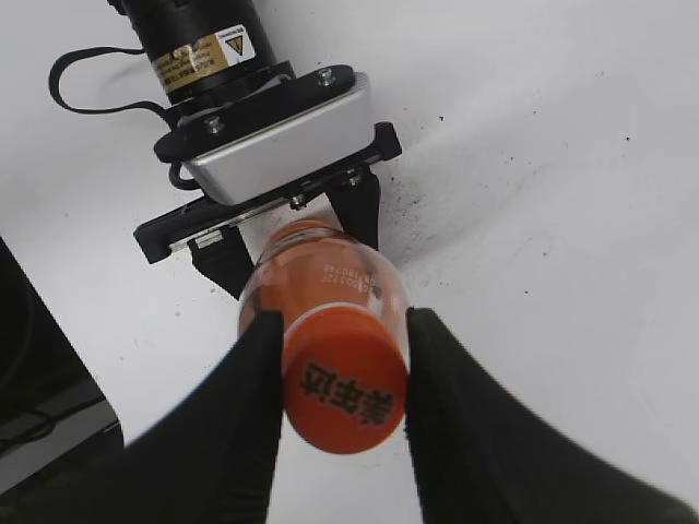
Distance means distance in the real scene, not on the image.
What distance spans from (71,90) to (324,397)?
305 millimetres

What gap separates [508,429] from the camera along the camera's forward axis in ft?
0.244

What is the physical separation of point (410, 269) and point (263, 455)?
27.1 centimetres

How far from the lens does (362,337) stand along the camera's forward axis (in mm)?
111

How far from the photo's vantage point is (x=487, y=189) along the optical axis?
35.7cm

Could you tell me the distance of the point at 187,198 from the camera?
0.343 metres

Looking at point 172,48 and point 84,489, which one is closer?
point 84,489

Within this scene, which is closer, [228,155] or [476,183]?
[228,155]

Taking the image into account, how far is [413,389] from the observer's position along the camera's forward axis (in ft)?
0.346

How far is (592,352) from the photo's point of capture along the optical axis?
0.370 m

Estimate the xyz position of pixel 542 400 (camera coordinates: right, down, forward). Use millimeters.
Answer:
(131, 109, 371)

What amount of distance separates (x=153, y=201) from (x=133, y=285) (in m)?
0.056

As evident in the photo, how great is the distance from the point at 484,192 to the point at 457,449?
0.299 metres

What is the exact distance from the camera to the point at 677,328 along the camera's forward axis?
372 mm

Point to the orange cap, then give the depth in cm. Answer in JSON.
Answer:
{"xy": [345, 392], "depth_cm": 11.1}

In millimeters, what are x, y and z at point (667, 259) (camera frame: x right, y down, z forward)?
(215, 12, 368)

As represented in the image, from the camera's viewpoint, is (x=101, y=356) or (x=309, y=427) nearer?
(x=309, y=427)

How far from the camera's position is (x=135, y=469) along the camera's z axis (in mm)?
66
